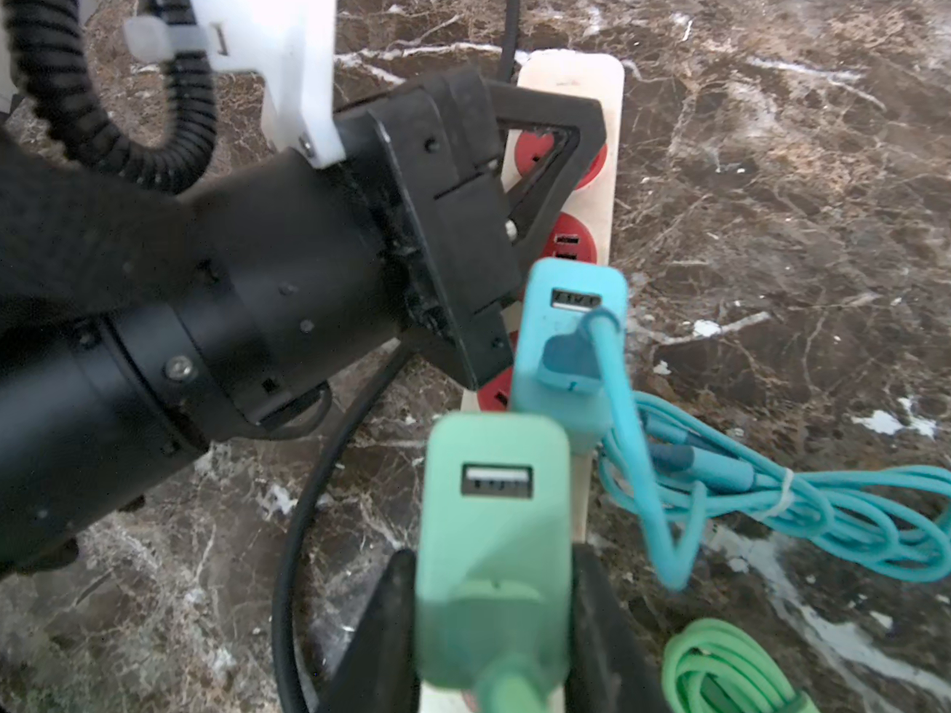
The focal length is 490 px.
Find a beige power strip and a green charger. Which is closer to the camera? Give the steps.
Beige power strip: pixel (569, 73), depth ~ 21.1 cm
Green charger: pixel (496, 500), depth ~ 8.0 cm
Compare the depths: 8.0 < 21.1
Closer: green charger
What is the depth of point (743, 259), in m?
0.198
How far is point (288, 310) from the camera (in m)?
0.111
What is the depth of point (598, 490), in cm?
17.8
